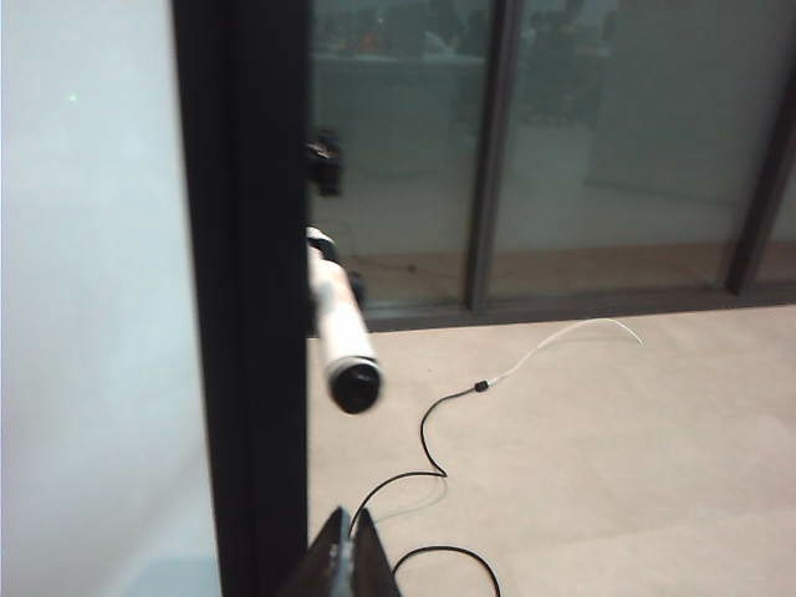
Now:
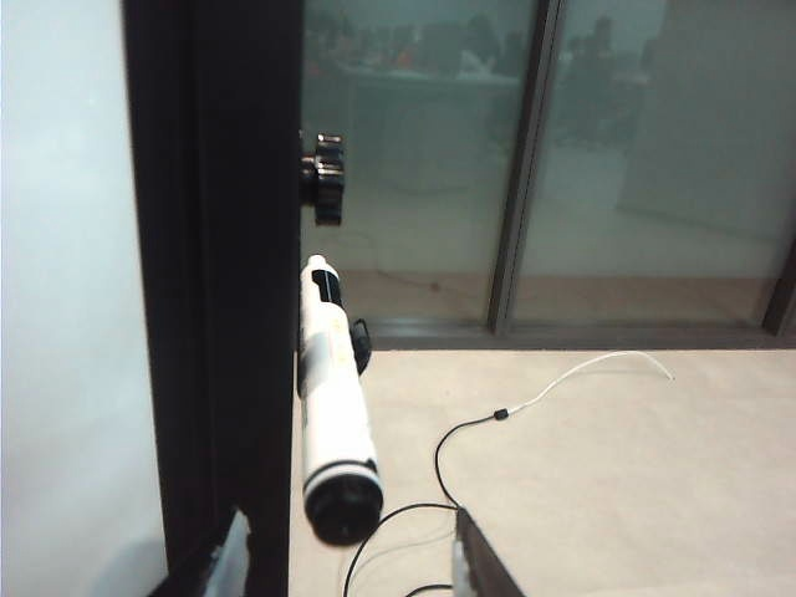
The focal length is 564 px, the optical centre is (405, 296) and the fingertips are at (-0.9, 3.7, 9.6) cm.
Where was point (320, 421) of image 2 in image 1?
[333, 333]
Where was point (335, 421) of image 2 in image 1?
[344, 333]
